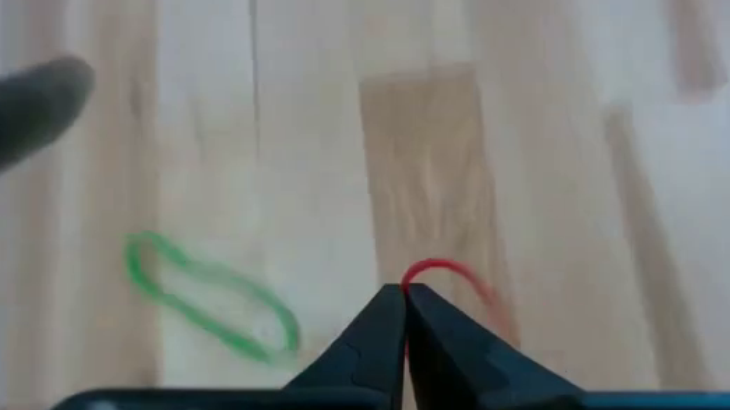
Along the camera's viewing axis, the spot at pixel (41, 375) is seventeen centimetres out.
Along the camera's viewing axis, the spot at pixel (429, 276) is sixteen centimetres out.
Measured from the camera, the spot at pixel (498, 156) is seventeen centimetres away.
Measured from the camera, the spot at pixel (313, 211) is seventeen centimetres away.
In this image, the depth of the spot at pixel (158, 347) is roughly seventeen centimetres.
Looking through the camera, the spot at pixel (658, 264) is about fifteen centimetres away.
